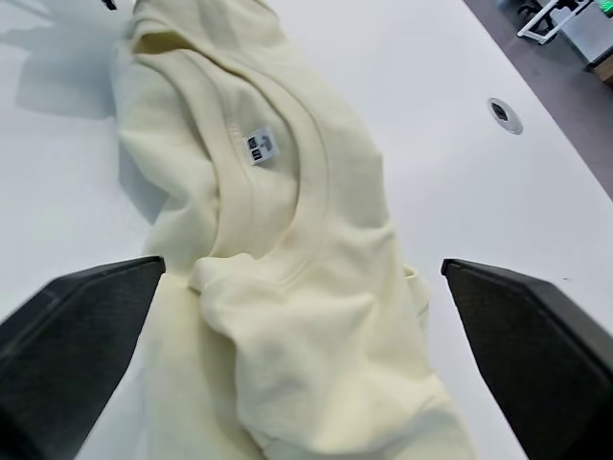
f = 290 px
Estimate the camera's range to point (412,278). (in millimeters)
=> 177 millimeters.
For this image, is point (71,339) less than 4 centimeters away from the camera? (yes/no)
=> No.
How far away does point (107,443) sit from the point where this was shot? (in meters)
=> 0.099 meters.
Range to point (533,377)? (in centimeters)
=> 6.1 centimeters.
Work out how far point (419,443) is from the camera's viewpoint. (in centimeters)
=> 12.2 centimeters.
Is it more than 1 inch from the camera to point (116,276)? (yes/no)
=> Yes.
